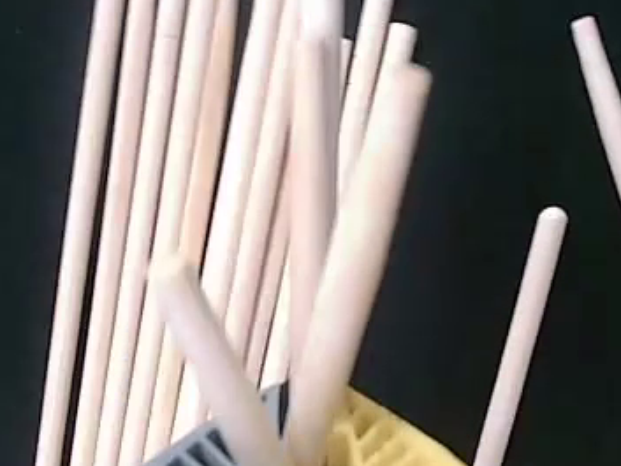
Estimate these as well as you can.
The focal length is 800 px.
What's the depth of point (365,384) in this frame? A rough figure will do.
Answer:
around 0.18 m
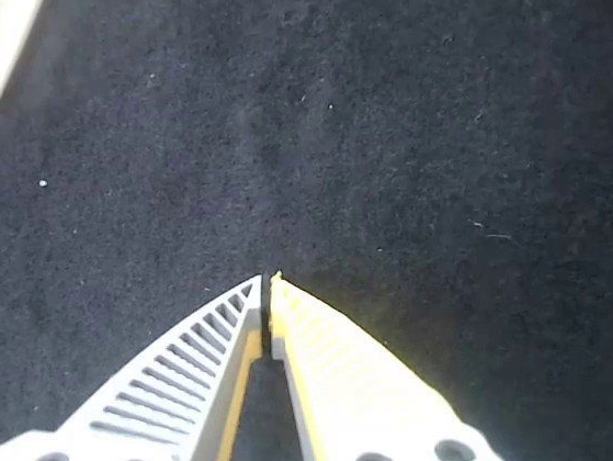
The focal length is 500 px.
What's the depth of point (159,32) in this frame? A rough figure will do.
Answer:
around 0.15 m
